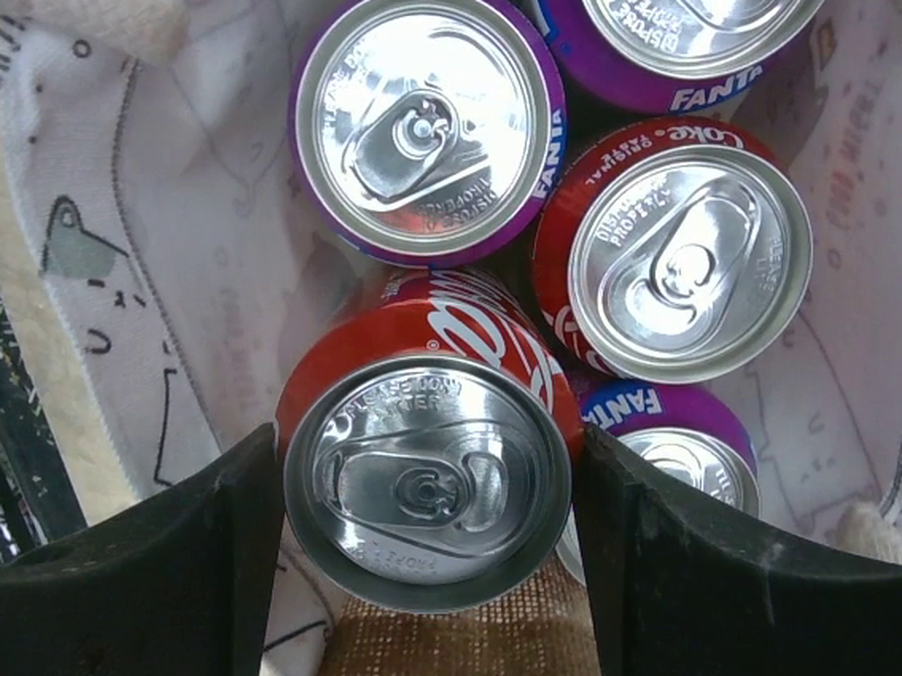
**Question:** How far should the jaws open to grab the red Coca-Cola can @ column 673, row 255? Answer in a sentence.
**Answer:** The real width of the red Coca-Cola can @ column 673, row 255 is roughly 6.2cm.

**Question:** distance from camera to the purple Fanta can @ column 656, row 45? Answer in a sentence.
**Answer:** In this image, the depth of the purple Fanta can @ column 656, row 45 is roughly 12.5cm.

**Question:** how far is the red Coca-Cola can @ column 673, row 255 from the canvas bag @ column 193, row 271 in real life
Answer in a sentence.
**Answer:** The distance from the canvas bag @ column 193, row 271 to the red Coca-Cola can @ column 673, row 255 is 10.8cm.

